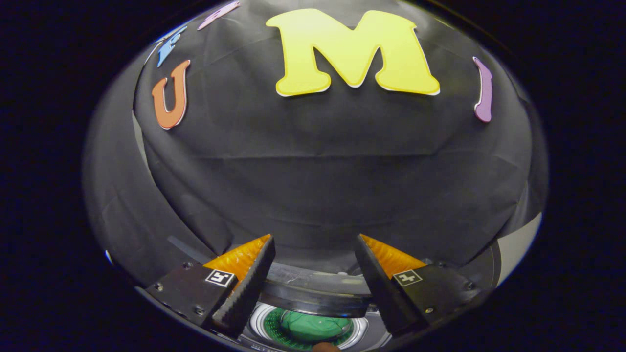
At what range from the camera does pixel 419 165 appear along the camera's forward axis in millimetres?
332

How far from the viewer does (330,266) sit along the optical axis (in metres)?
0.686

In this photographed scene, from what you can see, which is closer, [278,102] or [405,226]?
[278,102]

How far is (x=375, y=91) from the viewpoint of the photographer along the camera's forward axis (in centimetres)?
25.8

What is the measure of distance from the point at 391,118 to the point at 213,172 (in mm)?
558

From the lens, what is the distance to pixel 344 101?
284mm

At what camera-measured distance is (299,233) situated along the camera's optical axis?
565 mm

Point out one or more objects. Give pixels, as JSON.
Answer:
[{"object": "lid", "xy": [313, 298]}]

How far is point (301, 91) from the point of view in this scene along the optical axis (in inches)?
11.00

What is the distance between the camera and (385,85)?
241 mm

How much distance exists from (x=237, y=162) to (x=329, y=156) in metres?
0.266

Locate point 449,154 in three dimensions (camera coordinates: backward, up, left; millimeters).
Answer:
(-296, 67, -344)

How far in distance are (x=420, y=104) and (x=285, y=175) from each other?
393mm

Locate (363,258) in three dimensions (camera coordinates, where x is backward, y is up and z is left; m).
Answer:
(-0.114, -0.080, -0.039)

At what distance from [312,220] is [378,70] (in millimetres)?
514

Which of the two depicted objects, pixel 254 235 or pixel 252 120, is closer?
pixel 252 120

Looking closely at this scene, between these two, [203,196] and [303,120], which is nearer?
[303,120]

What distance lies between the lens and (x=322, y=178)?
1.309 ft
